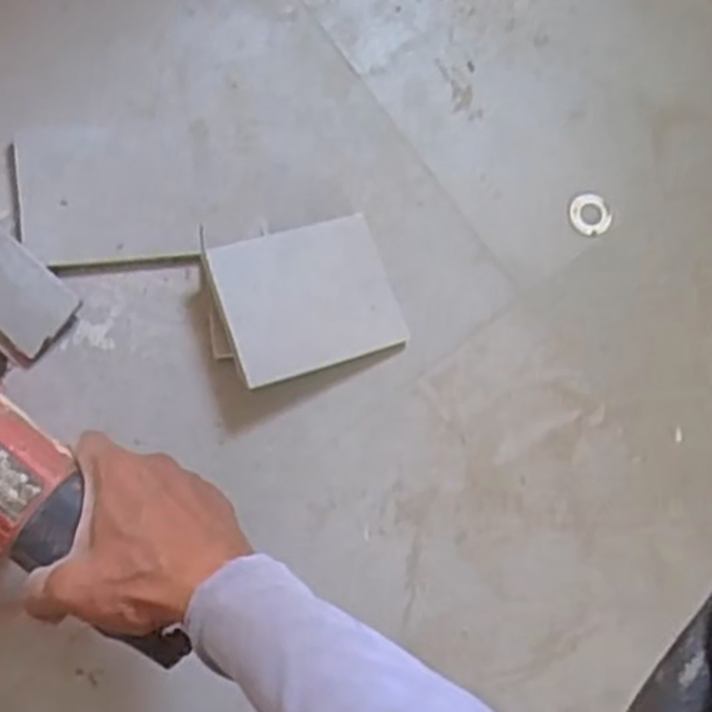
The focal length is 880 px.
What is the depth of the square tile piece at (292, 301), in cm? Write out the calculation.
Opposite edges: (218, 317), (383, 265)
Actual span ≈ 11.4 cm
Span in pixels = √((383 − 218)² + (317 − 265)²) = 173 px
Distance = focal length × actual span / span in pixels = 880 × 11.4 / 173 = 58.0 cm
